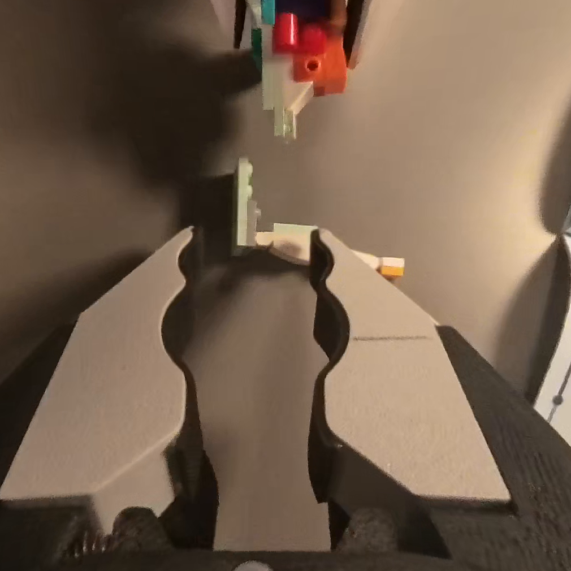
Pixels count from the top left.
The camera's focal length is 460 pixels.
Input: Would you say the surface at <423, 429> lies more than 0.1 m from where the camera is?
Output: No.
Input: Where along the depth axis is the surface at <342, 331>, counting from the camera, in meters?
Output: 0.097
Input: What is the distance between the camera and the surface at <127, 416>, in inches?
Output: 2.9
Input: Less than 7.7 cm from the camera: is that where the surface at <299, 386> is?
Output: No.
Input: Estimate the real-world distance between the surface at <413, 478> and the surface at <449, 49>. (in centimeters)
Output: 18.4
